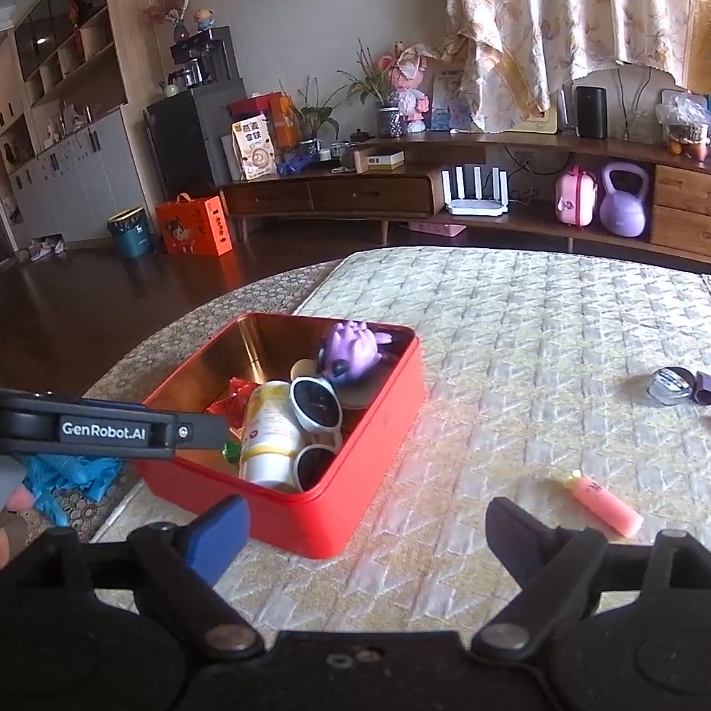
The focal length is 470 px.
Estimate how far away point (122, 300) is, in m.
2.055
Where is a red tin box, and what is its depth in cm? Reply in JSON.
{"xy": [259, 348], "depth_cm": 45.1}
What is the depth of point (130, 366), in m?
0.529
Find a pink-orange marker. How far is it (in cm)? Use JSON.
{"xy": [602, 503], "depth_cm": 26.7}
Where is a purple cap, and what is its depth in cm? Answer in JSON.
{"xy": [703, 395], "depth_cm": 32.6}
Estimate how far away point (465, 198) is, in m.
1.781
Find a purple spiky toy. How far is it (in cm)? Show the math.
Position in the image: (349, 353)
Edges: (334, 383), (366, 323)
Size in the image = √((366 − 334)² + (383 − 323)²) = 68 px
Actual size ≈ 5.3 cm
Distance = focal length × actual size / size in the image = 470 × 5.3 / 68 = 36.6 cm
